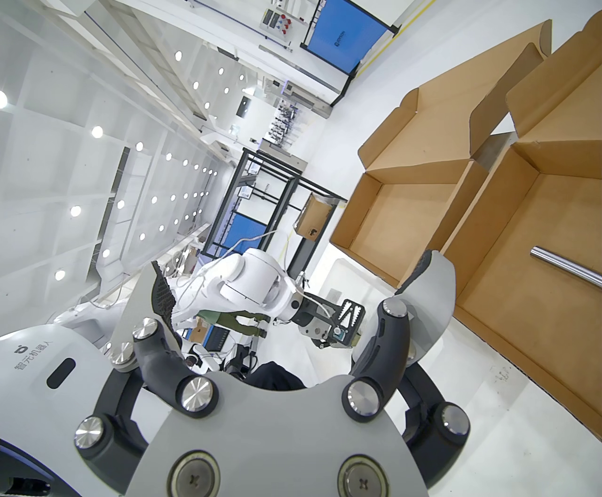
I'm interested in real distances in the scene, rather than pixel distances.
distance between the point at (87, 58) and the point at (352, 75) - 3.976 m
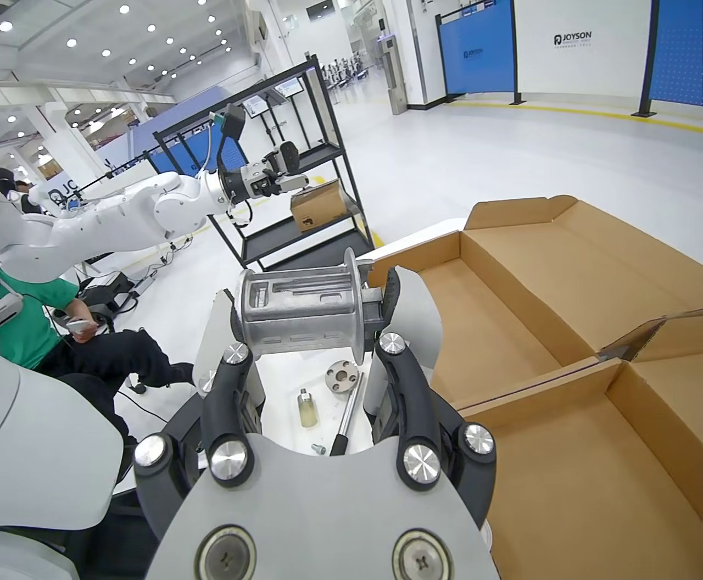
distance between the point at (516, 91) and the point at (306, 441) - 4.165 m
